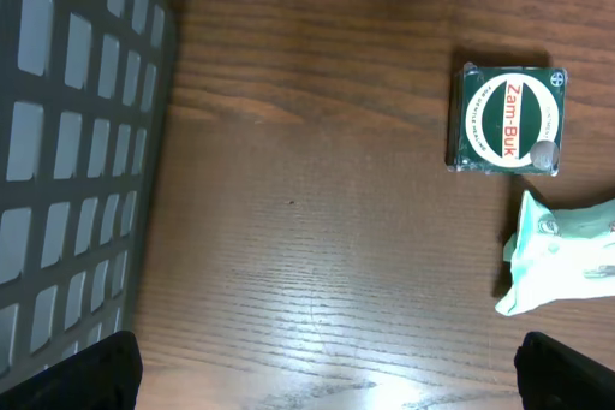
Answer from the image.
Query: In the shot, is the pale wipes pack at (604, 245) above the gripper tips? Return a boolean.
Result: True.
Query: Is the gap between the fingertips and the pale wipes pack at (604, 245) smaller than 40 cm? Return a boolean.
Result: True
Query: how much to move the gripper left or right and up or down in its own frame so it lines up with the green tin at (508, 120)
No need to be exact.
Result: To line the gripper up with the green tin at (508, 120) in its own frame, it should move 11 cm to the right and 2 cm up.
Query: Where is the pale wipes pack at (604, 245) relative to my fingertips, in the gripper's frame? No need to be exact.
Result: The gripper should go 16 cm to the right, 4 cm down and 12 cm forward.
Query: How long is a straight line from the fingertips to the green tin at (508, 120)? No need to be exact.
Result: Around 20 cm to the green tin at (508, 120).
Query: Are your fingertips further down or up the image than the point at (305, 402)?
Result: The fingertips are further up in the image.
